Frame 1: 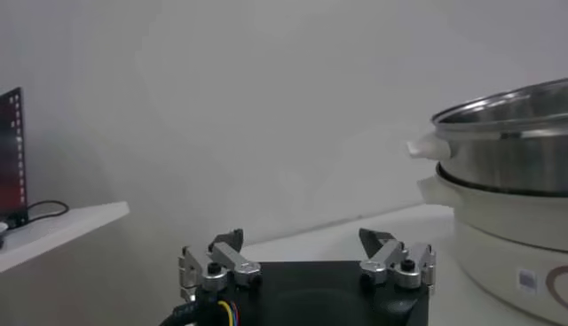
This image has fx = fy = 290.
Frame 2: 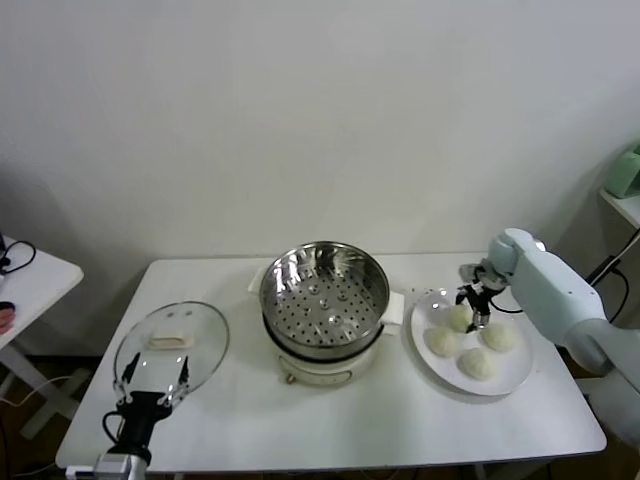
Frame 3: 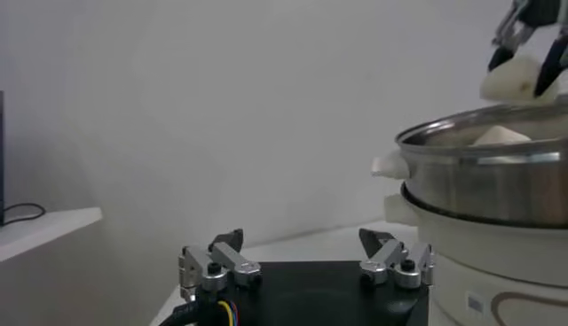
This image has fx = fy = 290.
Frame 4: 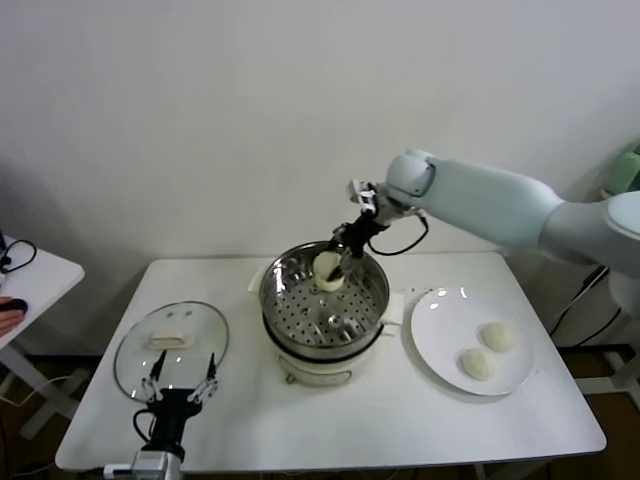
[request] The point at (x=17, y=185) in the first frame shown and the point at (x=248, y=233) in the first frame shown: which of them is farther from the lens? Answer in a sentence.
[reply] Between the point at (x=17, y=185) in the first frame shown and the point at (x=248, y=233) in the first frame shown, the more distant from the lens is the point at (x=248, y=233) in the first frame shown.
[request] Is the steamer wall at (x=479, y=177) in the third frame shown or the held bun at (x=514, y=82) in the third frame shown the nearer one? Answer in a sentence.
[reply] Looking at the steamer wall at (x=479, y=177) in the third frame shown and the held bun at (x=514, y=82) in the third frame shown, the camera sits closer to the steamer wall.
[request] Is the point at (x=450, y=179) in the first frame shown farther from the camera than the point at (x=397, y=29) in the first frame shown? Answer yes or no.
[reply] no
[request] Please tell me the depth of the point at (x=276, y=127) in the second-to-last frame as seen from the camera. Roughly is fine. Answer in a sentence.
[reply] The point at (x=276, y=127) in the second-to-last frame lies at roughly 25 inches from the camera.
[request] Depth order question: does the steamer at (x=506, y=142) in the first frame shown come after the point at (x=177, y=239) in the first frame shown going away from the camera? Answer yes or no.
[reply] no
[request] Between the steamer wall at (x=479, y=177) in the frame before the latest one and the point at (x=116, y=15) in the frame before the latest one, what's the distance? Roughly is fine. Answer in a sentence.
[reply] From the steamer wall at (x=479, y=177) in the frame before the latest one to the point at (x=116, y=15) in the frame before the latest one it is 29 inches.
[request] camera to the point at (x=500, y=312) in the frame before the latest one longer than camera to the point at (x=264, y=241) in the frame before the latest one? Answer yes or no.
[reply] no
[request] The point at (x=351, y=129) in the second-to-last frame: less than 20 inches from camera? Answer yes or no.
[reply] no
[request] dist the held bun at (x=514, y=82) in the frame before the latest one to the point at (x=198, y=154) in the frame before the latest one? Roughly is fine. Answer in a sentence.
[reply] The distance of the held bun at (x=514, y=82) in the frame before the latest one from the point at (x=198, y=154) in the frame before the latest one is about 23 inches.
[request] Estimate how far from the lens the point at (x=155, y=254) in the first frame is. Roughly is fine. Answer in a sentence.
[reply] The photo places the point at (x=155, y=254) in the first frame at a depth of 29 inches.
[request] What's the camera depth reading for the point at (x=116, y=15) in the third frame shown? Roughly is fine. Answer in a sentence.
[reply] The camera is separated from the point at (x=116, y=15) in the third frame shown by 24 inches.
